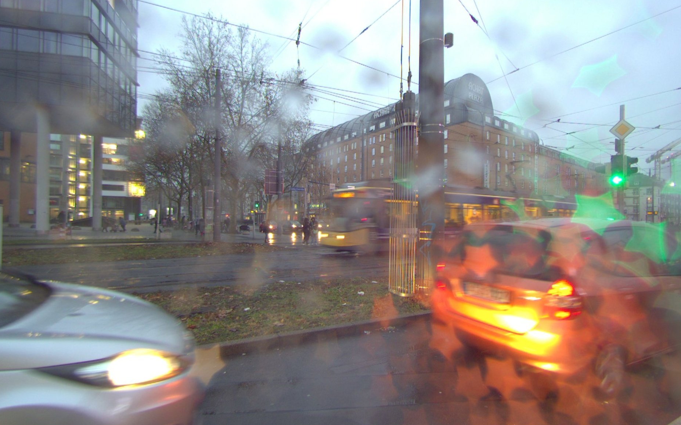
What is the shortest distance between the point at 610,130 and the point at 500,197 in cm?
1114

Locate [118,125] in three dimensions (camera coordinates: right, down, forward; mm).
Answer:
(-21837, -8233, 35478)

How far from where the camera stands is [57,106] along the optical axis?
1159 inches

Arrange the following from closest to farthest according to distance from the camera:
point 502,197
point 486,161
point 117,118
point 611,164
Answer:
point 502,197 < point 611,164 < point 117,118 < point 486,161

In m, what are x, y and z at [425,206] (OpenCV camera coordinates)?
(1.46, -0.11, 6.26)

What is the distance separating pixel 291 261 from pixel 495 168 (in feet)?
230

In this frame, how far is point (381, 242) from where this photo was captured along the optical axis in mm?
6276

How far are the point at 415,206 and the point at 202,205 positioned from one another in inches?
652

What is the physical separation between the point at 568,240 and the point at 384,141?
3663mm

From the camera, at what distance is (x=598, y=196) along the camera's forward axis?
10445mm

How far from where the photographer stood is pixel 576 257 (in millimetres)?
3032

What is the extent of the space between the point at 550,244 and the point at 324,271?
26.3 ft

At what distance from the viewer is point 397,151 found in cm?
623

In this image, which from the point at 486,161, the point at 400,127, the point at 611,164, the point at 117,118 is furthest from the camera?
the point at 486,161

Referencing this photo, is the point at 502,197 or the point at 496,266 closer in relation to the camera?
the point at 496,266

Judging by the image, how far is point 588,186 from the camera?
34.7 ft

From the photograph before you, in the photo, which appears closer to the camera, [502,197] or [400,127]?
[400,127]

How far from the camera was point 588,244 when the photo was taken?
3240mm

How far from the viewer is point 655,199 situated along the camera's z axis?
9692 millimetres

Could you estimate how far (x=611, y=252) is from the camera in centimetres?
364

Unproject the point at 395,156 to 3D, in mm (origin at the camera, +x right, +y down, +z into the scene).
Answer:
(945, -942, 6248)

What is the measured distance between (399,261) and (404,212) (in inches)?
31.9

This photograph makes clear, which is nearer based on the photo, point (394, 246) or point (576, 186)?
point (394, 246)
